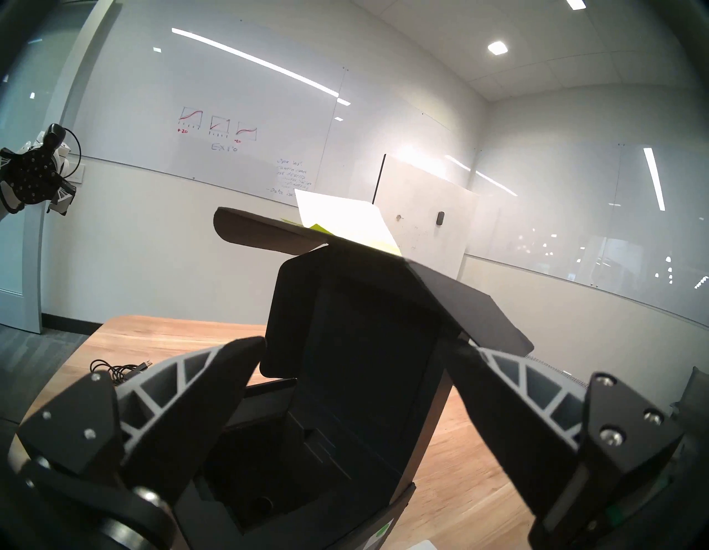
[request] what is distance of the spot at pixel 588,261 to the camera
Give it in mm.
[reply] Its depth is about 1890 millimeters.
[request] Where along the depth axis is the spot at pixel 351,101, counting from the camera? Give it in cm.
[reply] About 215 centimeters.
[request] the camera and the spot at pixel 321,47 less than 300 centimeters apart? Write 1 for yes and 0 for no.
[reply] 1
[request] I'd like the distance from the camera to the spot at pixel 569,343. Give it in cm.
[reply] I'd estimate 193 centimeters.
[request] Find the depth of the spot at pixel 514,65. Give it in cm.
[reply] 212 centimeters or so.
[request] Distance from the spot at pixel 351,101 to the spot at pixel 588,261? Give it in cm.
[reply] Around 233 centimeters.
